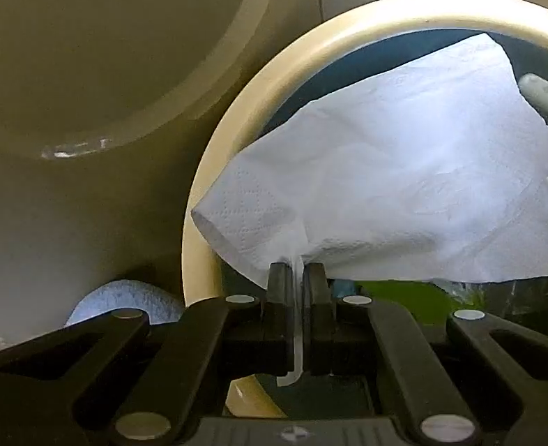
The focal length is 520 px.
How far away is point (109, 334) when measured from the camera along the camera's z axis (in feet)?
0.303

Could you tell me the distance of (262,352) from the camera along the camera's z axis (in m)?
0.103

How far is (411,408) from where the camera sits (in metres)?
0.067

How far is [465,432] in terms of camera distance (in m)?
0.060

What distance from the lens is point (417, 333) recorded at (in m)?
0.091

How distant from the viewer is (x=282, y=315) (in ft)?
0.369

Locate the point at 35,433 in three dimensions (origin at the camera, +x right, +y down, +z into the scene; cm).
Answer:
(-3.1, 2.8, 5.8)

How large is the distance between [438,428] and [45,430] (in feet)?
0.166

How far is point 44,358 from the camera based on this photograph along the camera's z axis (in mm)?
82

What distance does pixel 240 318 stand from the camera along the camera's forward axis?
0.107 metres

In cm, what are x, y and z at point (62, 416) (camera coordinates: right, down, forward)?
(-2.9, 2.7, 6.3)

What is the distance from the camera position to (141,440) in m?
0.060

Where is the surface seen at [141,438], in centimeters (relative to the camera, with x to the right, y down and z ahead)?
(-1.7, 2.8, 6.0)
